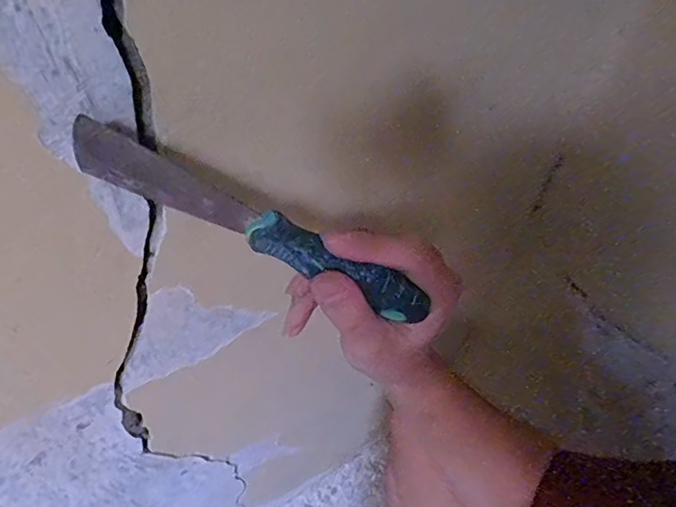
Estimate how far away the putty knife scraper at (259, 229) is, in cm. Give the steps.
Edge pixels: (72, 137), (430, 310)
Physical size ~ 20.5 cm
Apparent size = sqrt((430 - 72)**2 + (310 - 137)**2) = 398 px
Focal length ~ 470 px
Depth = focal length * physical size / apparent size = 470 * 20.5 / 398 = 24.2 cm
